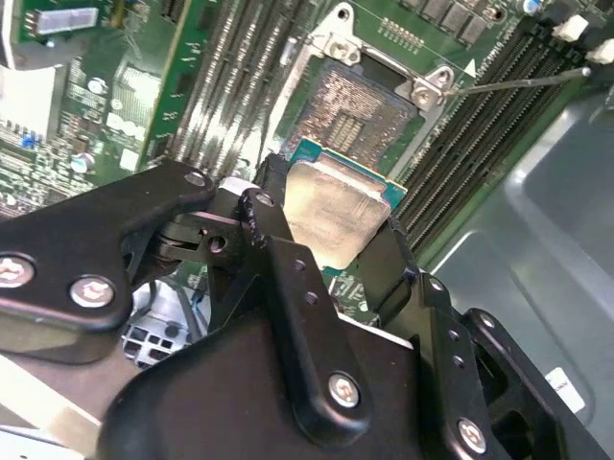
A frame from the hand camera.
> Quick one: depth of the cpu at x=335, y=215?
5.7 inches
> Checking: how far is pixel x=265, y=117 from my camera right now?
7.6 inches
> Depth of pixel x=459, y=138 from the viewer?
7.7 inches
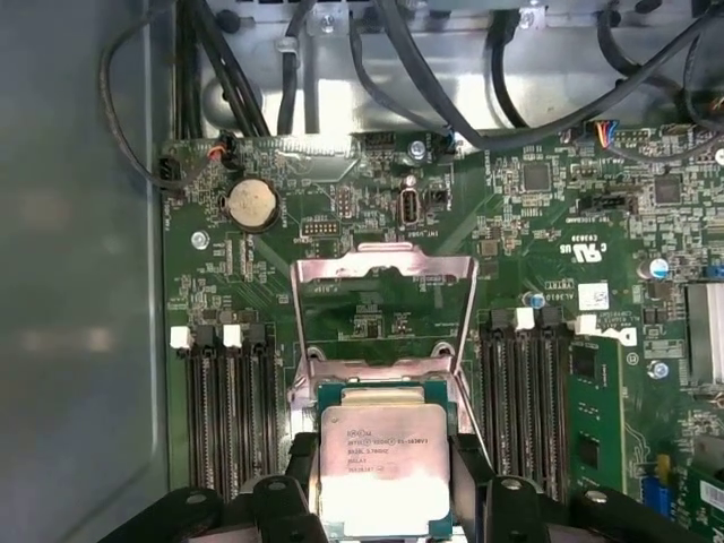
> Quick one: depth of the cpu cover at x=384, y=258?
7.5 inches
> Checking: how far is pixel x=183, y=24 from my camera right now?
8.2 inches
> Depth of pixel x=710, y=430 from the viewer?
7.5 inches
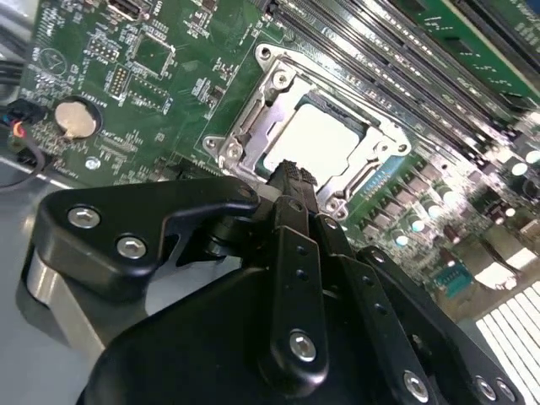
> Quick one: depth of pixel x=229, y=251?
4.3 inches
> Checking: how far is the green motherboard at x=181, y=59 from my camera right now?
6.4 inches
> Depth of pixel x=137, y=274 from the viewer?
2.6 inches
